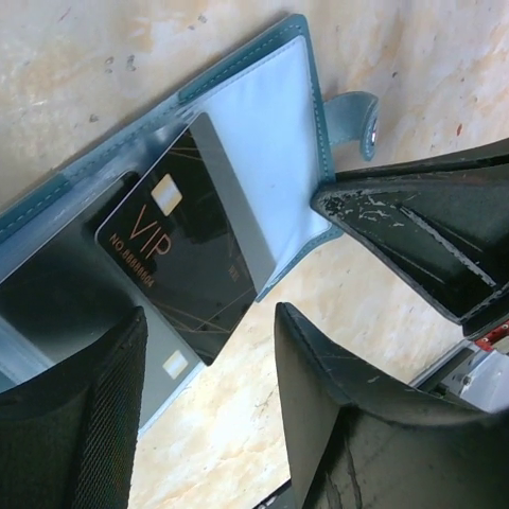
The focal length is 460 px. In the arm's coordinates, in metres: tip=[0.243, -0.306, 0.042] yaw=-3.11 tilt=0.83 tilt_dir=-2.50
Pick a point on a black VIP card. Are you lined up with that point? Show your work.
Black VIP card: pixel (167, 238)
Where the gripper would land if it went straight down: (185, 296)
Error right in the image ≈ -0.007 m
Error up in the image ≈ 0.024 m
Image right, in the arm's axes = (cos(yaw), sin(yaw)) = (cos(-3.11), sin(-3.11)) = (-1.000, -0.032)
Image up, in the arm's axes = (-sin(yaw), cos(yaw)) = (0.032, -1.000)
Move = error right · image right + error up · image up = -0.007 · (-1.000, -0.032) + 0.024 · (0.032, -1.000) = (0.008, -0.024) m
New position = tip + move = (0.243, -0.306) + (0.008, -0.024) = (0.251, -0.330) m
Length of the move = √(0.008² + (-0.024)²) = 0.025 m
Lined up (within 0.02 m)? 0.025 ≥ 0.02, so no
